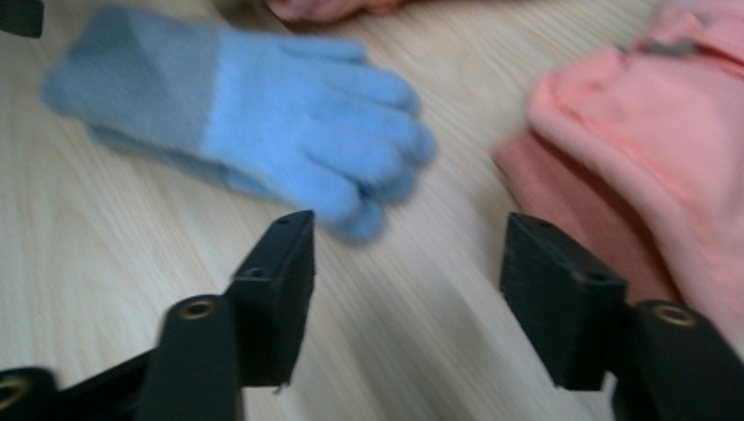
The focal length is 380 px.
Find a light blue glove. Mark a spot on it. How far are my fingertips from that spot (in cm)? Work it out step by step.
Where the fingertips would meet: at (401, 232), depth ~ 11.2 cm
Light blue glove: at (269, 111), depth ~ 13.6 cm
Ahead = object depth - fingertip depth = 13.6 - 11.2 = 2.4 cm
Right of the fingertips ~ -4.5 cm
Down from the fingertips ~ -4.2 cm
Total distance = sqrt(ahead**2 + right**2 + down**2) = sqrt(2.4**2 + (-4.5)**2 + (-4.2)**2) = 6.6 cm
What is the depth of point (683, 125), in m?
0.10
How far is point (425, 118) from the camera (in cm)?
16.3
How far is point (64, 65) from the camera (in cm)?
13.6
